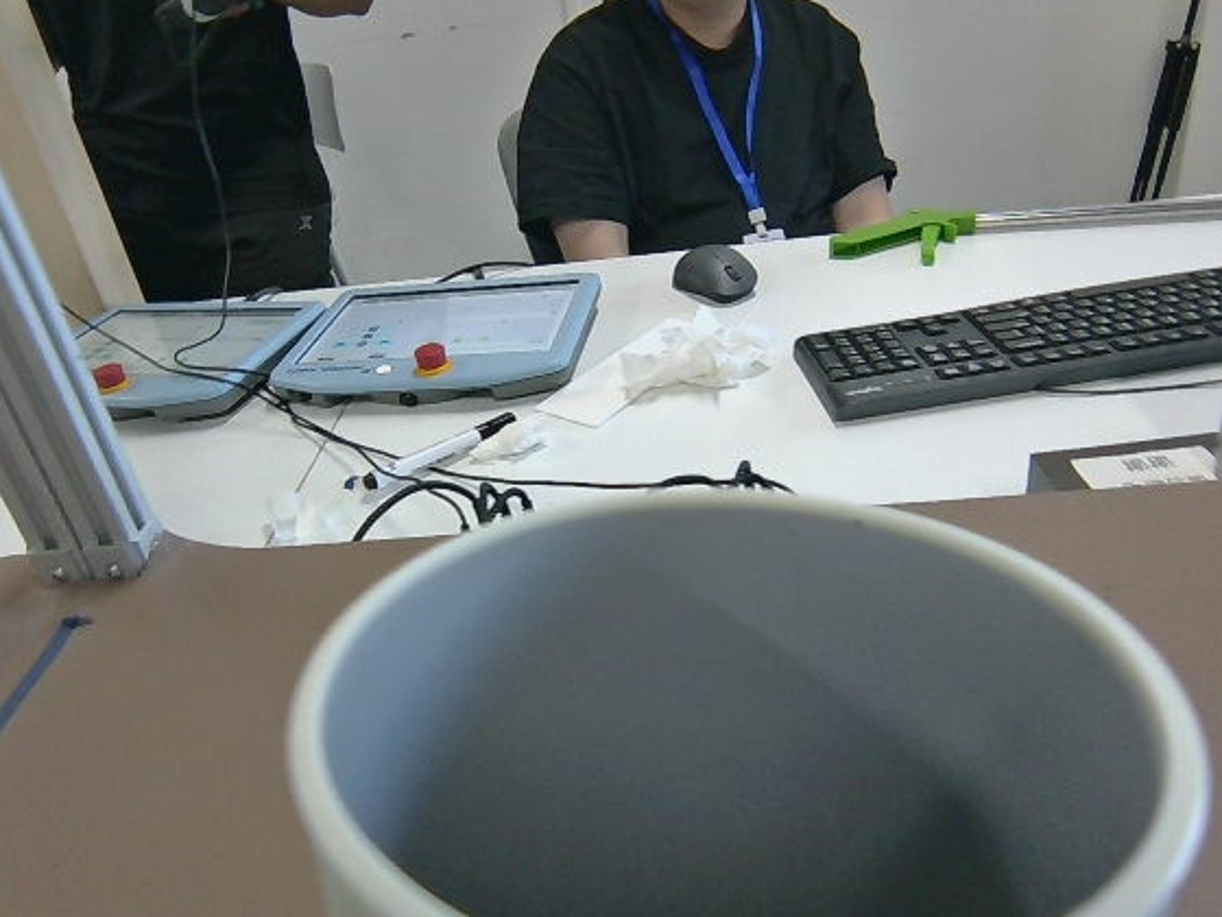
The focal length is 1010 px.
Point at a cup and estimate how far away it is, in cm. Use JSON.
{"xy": [767, 767], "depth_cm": 14.7}
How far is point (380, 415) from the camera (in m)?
0.920
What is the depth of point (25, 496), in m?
0.538
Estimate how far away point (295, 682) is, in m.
0.486
